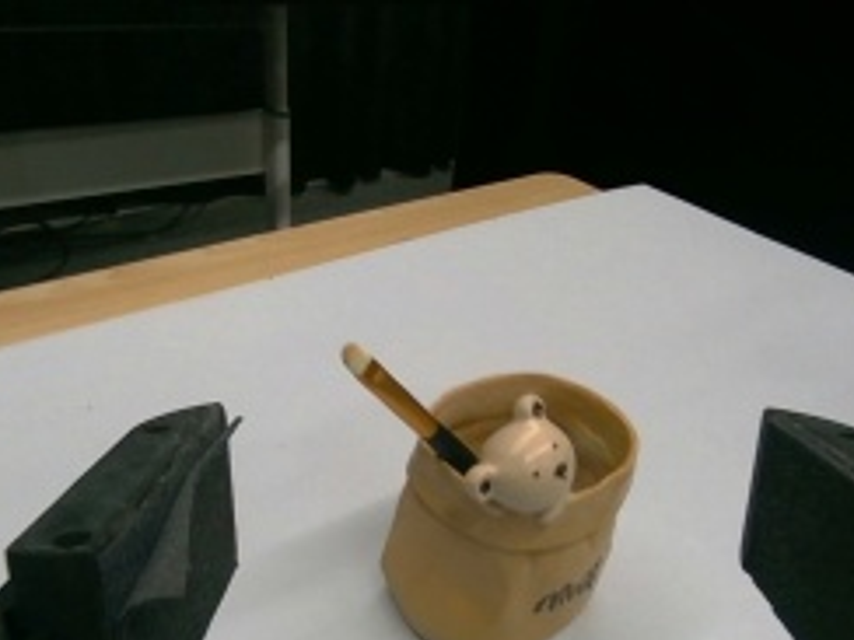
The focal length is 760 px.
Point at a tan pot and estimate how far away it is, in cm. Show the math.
Location: (491, 571)
Edges: (404, 488), (608, 550)
Size in pixels = sqrt((608 - 404)**2 + (550 - 488)**2) = 213 px
True size ~ 7.4 cm
Distance from the camera = focal length * true size / size in pixels = 760 * 7.4 / 213 = 26.4 cm
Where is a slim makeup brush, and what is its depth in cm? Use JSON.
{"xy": [376, 379], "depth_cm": 20.5}
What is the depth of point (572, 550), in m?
0.25
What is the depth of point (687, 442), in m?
0.39
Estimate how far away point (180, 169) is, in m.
1.70
